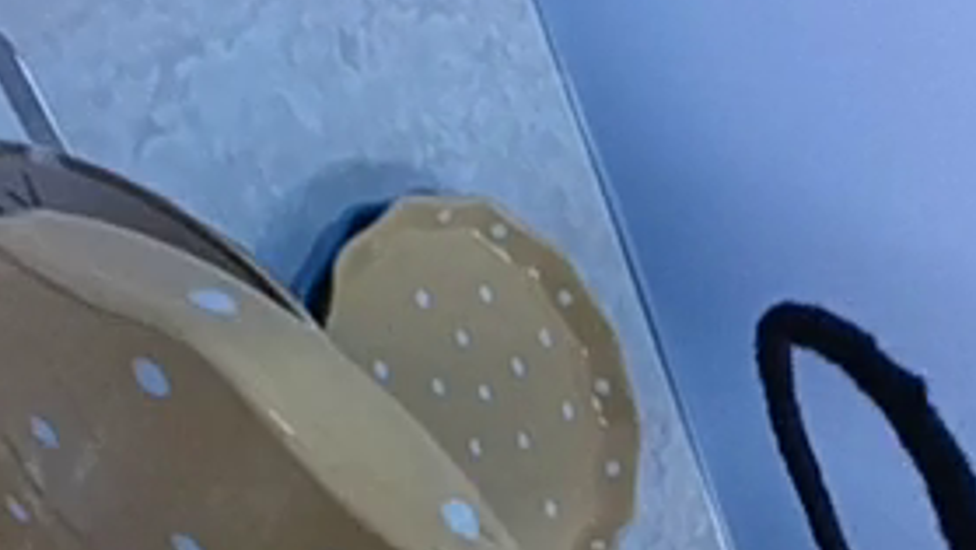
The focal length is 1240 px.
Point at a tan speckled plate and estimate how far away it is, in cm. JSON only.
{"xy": [460, 306], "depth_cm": 56.7}
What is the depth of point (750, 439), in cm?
81.0
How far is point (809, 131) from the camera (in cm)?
72.5
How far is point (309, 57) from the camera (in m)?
0.566
